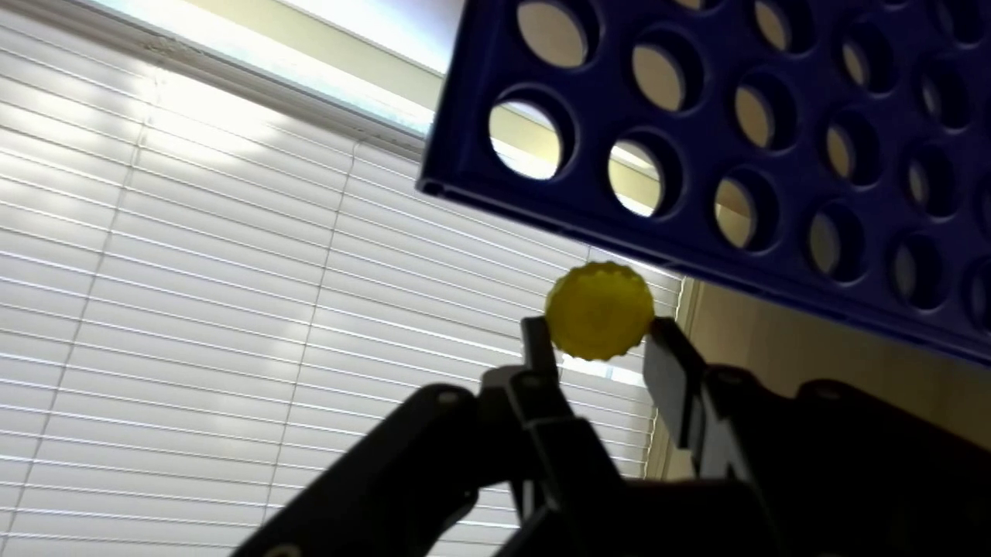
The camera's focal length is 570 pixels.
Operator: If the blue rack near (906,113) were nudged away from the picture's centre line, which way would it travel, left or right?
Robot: Right
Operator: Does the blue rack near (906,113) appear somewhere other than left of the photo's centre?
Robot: Yes
